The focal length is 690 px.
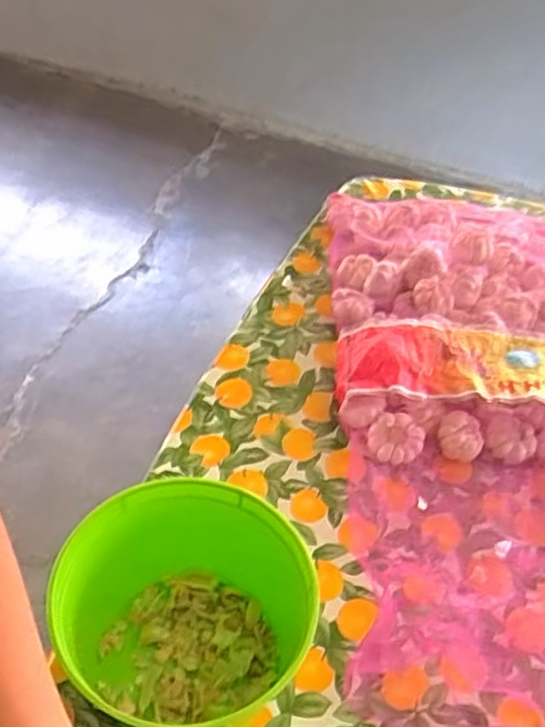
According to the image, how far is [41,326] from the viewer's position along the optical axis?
1.874 meters

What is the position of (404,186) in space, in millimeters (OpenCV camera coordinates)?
(208, -275, 1179)

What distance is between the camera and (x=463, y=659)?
25.88 inches

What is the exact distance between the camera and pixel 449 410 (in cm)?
82.8

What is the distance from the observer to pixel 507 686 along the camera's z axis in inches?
25.33

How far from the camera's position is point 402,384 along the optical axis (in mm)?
827

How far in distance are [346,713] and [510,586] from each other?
22.6cm

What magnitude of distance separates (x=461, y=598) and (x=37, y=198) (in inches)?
81.46

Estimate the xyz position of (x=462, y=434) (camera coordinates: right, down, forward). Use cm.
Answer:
(21.9, 8.4, 80.8)

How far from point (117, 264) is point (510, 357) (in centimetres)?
139.9

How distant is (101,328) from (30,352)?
0.641 ft

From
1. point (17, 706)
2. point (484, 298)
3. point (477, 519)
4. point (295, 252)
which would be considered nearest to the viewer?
point (17, 706)

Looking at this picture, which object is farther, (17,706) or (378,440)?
(378,440)

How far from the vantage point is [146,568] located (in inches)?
26.17

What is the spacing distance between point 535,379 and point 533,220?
0.390 metres

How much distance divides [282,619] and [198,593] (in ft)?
0.293

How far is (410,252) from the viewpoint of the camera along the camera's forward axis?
1000mm

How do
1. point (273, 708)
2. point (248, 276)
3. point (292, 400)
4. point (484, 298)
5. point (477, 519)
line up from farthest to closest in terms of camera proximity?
1. point (248, 276)
2. point (484, 298)
3. point (292, 400)
4. point (477, 519)
5. point (273, 708)

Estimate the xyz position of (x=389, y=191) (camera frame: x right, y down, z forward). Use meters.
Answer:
(0.185, -0.267, 1.180)

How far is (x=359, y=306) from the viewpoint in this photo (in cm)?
95.3

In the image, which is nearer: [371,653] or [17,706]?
[17,706]

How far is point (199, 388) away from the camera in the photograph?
2.845 ft
